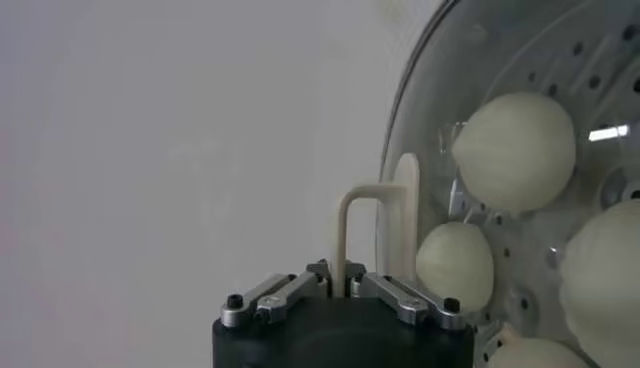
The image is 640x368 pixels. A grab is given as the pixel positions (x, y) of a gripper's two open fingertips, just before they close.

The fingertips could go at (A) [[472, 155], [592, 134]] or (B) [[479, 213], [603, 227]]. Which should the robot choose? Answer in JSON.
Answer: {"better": "A", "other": "slips"}

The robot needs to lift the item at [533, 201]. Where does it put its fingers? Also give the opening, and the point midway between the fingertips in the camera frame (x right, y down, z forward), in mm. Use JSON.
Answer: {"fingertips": [[496, 218], [540, 81]], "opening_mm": 83, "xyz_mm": [115, -18, 192]}

